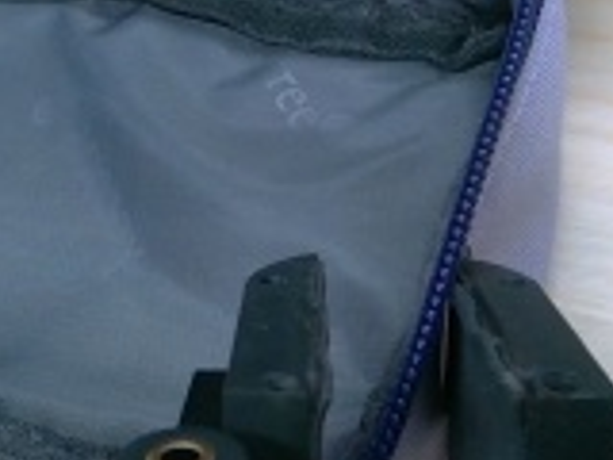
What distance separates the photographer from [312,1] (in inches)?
6.94

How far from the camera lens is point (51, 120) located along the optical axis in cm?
17.9

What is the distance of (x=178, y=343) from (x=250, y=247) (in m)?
0.02

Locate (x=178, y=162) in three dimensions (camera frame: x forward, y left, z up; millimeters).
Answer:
(166, 25, 13)

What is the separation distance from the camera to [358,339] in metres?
0.13

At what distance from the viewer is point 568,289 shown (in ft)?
0.44

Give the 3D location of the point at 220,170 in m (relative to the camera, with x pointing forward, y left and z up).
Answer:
(0.163, 0.017, 0.011)

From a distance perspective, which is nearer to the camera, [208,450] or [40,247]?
[208,450]

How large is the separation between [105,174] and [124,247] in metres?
0.02

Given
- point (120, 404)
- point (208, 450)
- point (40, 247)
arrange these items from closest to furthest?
point (208, 450) → point (120, 404) → point (40, 247)

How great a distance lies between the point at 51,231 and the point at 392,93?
0.07m

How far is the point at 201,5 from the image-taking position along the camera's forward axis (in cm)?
18.3

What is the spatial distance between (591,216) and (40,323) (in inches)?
3.95

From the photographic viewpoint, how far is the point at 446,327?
0.09 m

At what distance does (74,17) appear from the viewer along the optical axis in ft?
0.63

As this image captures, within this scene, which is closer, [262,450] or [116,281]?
[262,450]

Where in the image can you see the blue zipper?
[473,197]

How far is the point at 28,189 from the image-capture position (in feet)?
0.56
